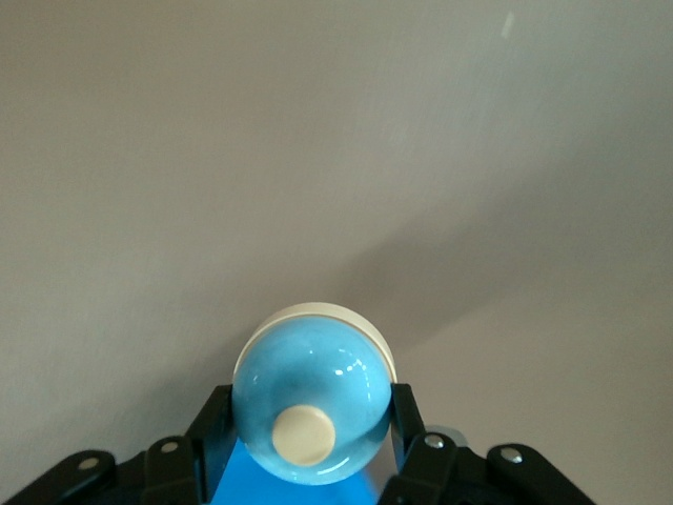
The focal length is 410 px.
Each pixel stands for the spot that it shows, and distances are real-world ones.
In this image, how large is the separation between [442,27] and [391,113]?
0.06 metres

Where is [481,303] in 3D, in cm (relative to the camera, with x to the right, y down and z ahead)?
(8.6, 3.0, 24.7)

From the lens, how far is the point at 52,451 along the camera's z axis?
251 mm

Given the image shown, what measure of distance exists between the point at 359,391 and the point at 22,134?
9.64 inches

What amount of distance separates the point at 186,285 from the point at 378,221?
0.12 metres

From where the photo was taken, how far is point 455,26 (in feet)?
0.77

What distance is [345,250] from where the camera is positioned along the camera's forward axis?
243 millimetres

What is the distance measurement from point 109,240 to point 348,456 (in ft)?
0.63

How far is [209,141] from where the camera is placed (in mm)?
237

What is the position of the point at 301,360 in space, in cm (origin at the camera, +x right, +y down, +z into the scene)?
(-1.2, 3.5, 13.4)

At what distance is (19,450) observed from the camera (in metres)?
0.25

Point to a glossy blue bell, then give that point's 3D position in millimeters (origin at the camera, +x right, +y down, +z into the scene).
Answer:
(310, 405), at (-9, 47, 127)

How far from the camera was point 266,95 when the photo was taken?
0.771 feet

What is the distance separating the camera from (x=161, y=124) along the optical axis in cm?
23.6

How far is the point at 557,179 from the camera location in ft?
0.79

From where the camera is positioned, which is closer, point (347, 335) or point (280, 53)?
point (347, 335)

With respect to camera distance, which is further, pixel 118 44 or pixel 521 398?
pixel 521 398
